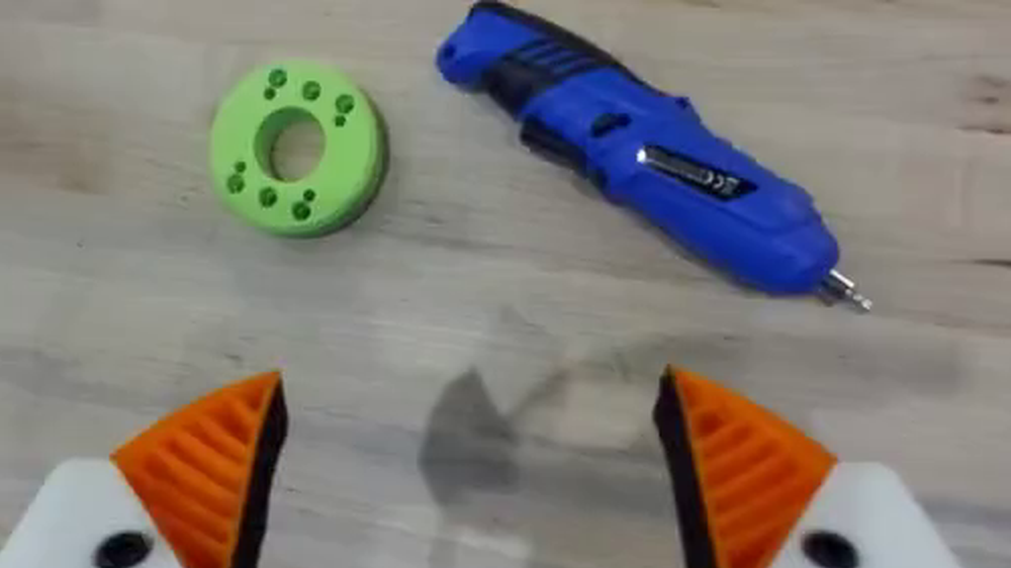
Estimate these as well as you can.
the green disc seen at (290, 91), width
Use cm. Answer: about 9.0 cm
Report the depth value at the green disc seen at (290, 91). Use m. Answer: about 0.372 m
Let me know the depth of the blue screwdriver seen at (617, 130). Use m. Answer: about 0.326 m
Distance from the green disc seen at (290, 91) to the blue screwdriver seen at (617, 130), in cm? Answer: about 16.5 cm
